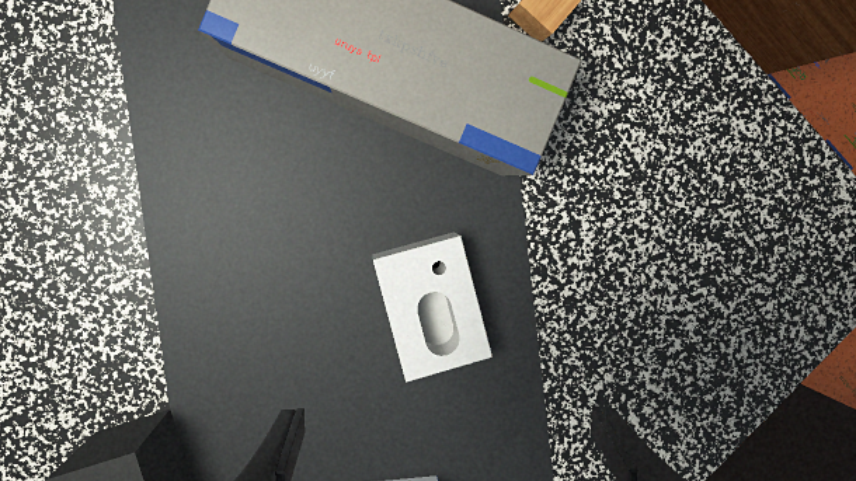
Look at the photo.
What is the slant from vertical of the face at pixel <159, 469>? 0 degrees
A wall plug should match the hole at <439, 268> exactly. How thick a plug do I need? 0.7 centimeters
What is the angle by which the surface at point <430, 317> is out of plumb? 90 degrees
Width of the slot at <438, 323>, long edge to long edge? 1.8 centimeters
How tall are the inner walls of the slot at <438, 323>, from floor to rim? 2.0 centimeters
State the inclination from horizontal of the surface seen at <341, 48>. 0 degrees
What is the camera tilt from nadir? 9 degrees
